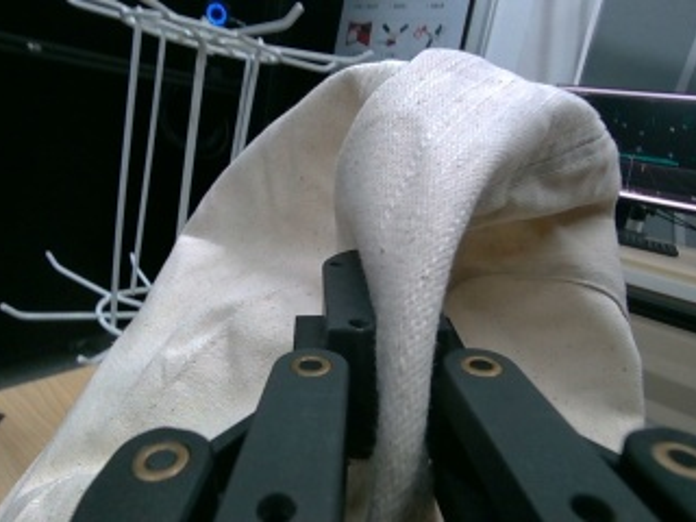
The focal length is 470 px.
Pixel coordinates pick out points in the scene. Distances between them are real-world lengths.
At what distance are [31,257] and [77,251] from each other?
11.4 cm

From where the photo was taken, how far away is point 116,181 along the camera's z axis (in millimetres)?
1287

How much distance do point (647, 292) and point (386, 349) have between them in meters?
1.242

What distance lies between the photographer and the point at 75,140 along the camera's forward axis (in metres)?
1.159

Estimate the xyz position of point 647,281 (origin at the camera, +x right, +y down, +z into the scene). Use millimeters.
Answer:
(710, 49, 1153)

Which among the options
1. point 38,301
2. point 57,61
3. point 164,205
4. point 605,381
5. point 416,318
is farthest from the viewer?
point 164,205

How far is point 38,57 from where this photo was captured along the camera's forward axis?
1031 mm

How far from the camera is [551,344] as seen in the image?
143 mm

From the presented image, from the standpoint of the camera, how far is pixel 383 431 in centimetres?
7.7

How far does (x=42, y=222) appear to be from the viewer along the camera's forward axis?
1178mm

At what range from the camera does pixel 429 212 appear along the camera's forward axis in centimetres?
8.4

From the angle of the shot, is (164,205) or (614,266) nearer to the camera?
(614,266)

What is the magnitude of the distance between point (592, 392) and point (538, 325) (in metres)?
0.024

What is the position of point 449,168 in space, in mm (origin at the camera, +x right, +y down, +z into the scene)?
(18, -17, 88)

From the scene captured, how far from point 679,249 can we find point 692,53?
2.364ft

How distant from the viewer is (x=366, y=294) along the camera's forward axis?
0.092 m

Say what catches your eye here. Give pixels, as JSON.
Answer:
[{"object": "fabric", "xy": [473, 205]}]

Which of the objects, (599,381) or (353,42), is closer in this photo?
(599,381)
